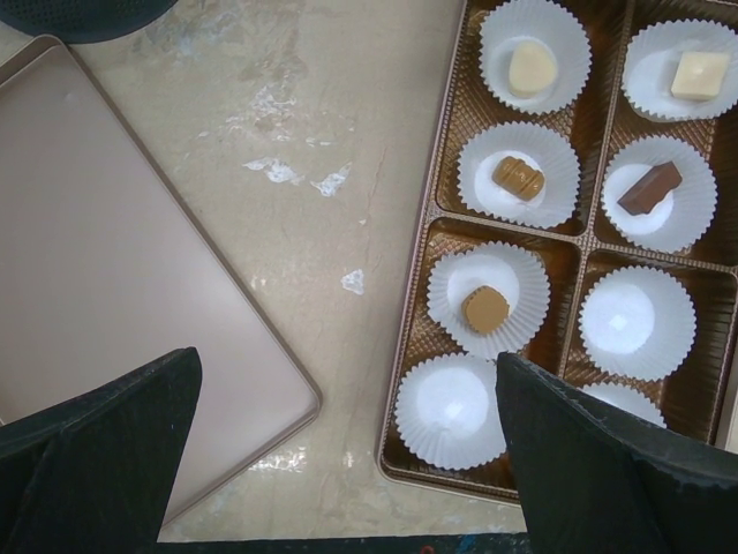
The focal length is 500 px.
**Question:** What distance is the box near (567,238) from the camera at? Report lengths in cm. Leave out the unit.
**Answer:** 29.4

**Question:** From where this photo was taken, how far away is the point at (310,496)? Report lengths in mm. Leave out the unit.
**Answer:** 349

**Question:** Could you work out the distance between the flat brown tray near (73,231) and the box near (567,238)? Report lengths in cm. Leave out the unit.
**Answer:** 33.3

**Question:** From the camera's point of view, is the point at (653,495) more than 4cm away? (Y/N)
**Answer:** Y.

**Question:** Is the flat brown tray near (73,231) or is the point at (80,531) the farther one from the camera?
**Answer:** flat brown tray near (73,231)

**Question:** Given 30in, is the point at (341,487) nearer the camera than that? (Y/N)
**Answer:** Y.

